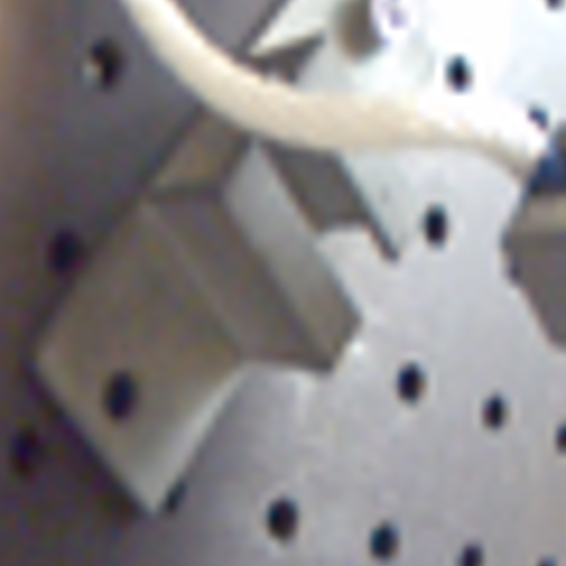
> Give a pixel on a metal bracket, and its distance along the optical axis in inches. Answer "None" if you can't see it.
208,301, 6.3 inches
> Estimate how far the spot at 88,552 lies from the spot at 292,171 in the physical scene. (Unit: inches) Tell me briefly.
That's roughly 2.2 inches.
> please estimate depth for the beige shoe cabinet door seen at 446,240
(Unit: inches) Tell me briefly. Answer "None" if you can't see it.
None
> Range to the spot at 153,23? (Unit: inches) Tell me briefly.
The camera is 5.6 inches from the spot at 153,23.
